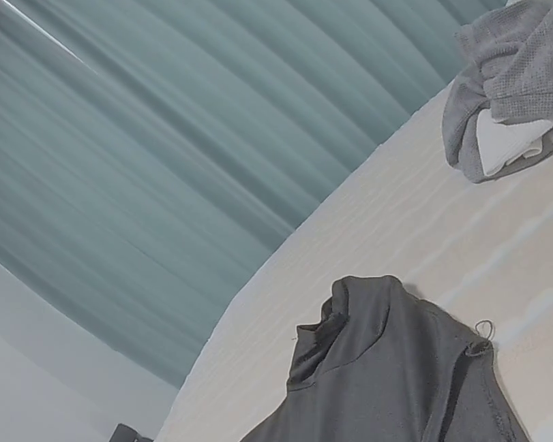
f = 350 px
Question: Quick one: the point at (x=206, y=73) nearer the lens than the point at (x=187, y=228)? (yes/no)
Answer: yes

Question: How far off is the point at (x=126, y=388) from whoever took this picture?
Answer: It's roughly 2.36 m from the lens.

Question: I'd like the distance from the camera to the point at (x=93, y=358).
Answer: It's 2.38 m away.

Question: How far off is the point at (x=126, y=388) from the point at (x=261, y=388)?
Answer: It comes to 2.35 m.

Question: What's the range from the camera to the point at (x=261, y=388)?
Answer: I'd say 0.48 m.

